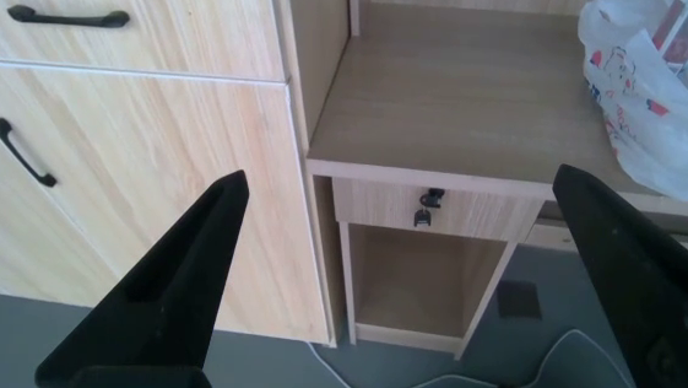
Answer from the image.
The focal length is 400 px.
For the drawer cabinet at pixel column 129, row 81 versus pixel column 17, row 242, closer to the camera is the drawer cabinet at pixel column 129, row 81.
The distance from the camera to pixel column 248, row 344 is 1.07 metres.
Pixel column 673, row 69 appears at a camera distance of 0.52 metres.
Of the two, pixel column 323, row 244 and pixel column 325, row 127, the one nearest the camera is pixel column 325, row 127.
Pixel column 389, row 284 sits 1.03 metres from the camera.
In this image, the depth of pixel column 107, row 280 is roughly 0.91 metres.
